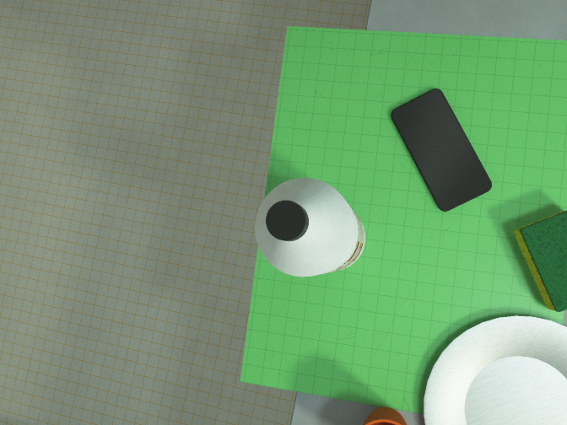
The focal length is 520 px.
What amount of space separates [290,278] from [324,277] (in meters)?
0.045

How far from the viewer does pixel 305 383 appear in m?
0.678

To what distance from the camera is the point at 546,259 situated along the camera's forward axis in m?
0.595

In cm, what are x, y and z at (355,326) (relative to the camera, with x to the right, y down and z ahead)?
(9.3, 14.8, 67.1)

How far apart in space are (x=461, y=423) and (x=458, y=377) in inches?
2.22

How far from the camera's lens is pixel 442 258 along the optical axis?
2.154ft

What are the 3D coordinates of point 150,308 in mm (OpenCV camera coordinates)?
(-423, 305, 1679)

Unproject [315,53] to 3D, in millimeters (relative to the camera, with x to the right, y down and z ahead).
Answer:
(45, -219, 714)

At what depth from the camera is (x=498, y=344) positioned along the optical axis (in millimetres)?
625

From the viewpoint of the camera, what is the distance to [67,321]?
1732 millimetres

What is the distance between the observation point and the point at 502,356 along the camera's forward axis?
0.627 meters

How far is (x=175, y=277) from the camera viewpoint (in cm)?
167.1

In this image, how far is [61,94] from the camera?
71.36 inches

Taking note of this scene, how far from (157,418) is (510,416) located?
4.212ft

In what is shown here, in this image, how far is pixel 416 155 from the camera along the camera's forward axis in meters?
0.666

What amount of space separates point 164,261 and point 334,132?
1113mm
